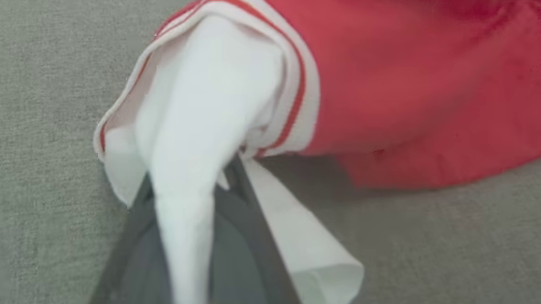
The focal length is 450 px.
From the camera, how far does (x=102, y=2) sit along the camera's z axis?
271mm

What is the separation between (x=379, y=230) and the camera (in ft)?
0.649

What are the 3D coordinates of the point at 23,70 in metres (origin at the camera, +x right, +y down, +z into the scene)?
(-0.130, -0.043, 0.213)

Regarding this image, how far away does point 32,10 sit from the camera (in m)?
0.253

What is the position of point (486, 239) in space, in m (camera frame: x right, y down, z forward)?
(0.091, 0.037, 0.208)

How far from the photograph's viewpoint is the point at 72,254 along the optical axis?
0.161 metres

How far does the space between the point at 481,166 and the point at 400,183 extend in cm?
4.6

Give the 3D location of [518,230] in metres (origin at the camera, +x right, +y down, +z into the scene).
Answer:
(0.107, 0.034, 0.215)

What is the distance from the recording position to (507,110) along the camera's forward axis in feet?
0.829

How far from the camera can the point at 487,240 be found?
0.208 m

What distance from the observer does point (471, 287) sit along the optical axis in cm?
19.2

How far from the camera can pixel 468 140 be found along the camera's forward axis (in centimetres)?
23.4

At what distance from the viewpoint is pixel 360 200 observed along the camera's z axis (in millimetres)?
205

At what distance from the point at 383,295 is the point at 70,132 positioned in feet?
0.489

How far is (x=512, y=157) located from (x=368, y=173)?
0.271ft

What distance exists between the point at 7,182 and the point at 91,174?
3.6 cm

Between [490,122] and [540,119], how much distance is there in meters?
0.032
